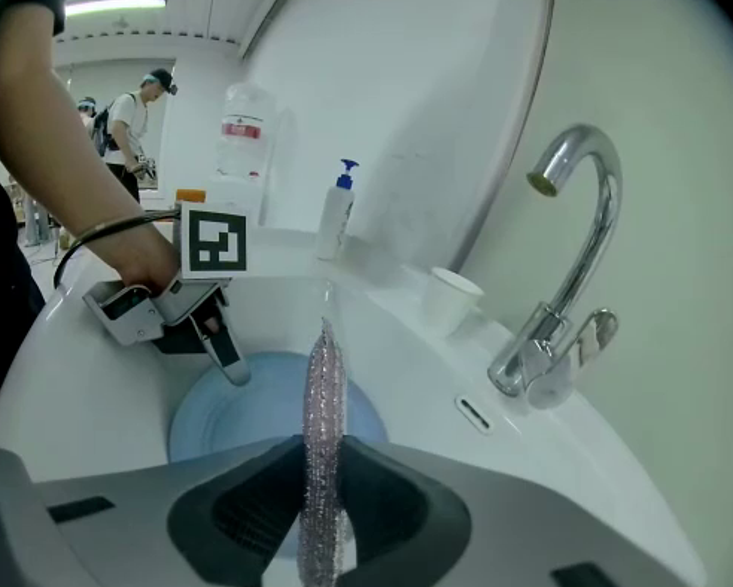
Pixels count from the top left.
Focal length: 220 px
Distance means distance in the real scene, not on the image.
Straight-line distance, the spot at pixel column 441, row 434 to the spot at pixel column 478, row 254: 37.9 centimeters.
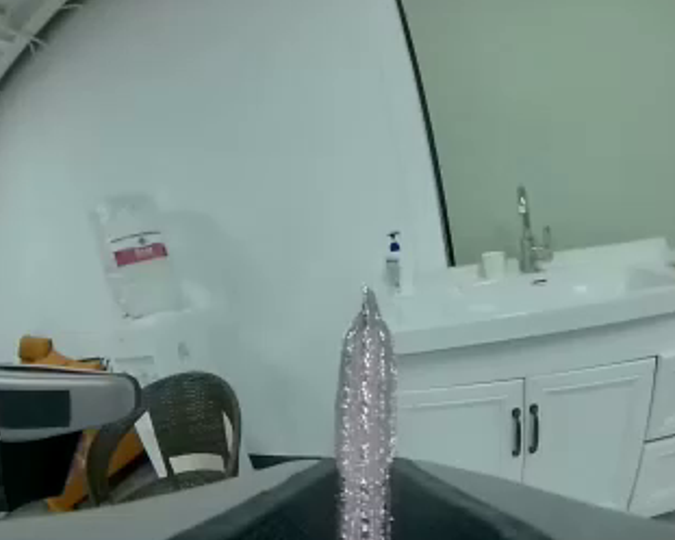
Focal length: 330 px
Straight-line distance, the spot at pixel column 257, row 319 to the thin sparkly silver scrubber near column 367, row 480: 120.7 centimeters.
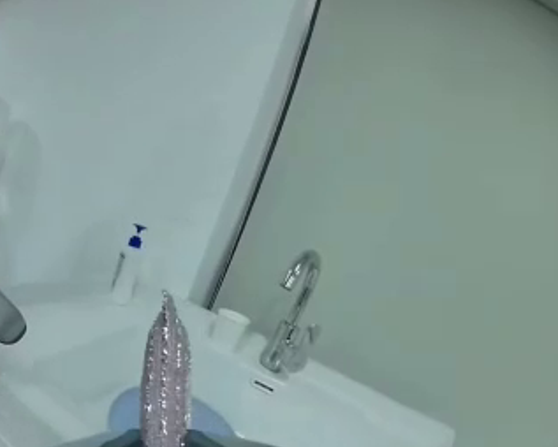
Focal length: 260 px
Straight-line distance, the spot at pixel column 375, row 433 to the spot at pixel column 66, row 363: 61.6 centimeters.
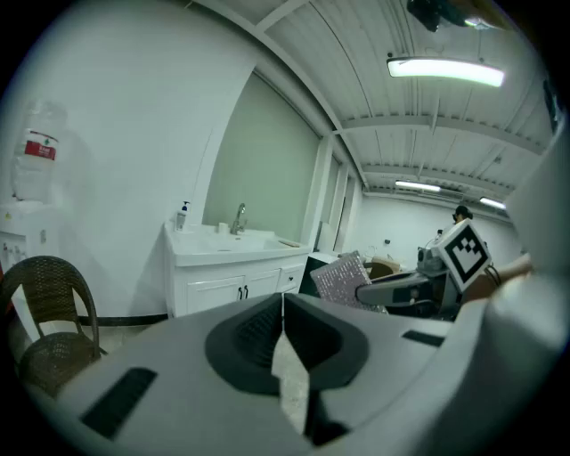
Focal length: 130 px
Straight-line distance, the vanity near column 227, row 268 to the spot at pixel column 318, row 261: 98.5 centimeters.
